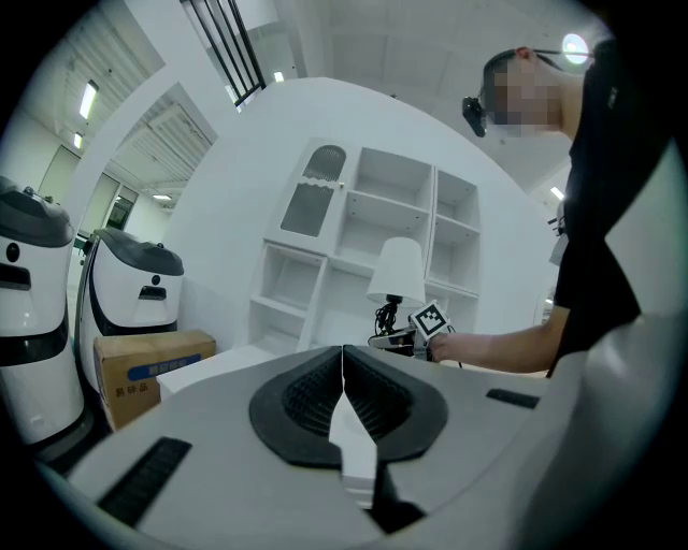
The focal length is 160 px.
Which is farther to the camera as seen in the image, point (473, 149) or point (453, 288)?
point (473, 149)

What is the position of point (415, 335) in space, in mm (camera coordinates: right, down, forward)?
(163, 143, 337)

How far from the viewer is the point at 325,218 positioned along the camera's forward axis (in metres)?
0.664

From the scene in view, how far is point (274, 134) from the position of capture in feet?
3.542

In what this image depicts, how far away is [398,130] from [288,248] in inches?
51.71

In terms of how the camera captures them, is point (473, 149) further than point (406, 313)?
Yes

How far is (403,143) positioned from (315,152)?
0.762 meters

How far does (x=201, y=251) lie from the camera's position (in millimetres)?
937

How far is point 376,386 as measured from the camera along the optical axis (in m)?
0.074

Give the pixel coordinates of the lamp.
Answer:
(397, 273)

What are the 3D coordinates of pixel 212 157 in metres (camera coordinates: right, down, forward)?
(-1.246, -1.099, 1.088)

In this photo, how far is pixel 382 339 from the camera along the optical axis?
0.369 metres

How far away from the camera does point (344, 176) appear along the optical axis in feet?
2.283

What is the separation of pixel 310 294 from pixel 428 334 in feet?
2.126

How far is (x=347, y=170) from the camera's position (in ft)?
2.301

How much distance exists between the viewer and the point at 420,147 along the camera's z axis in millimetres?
998

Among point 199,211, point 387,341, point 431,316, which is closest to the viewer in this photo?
point 431,316

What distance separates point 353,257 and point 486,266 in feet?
2.932
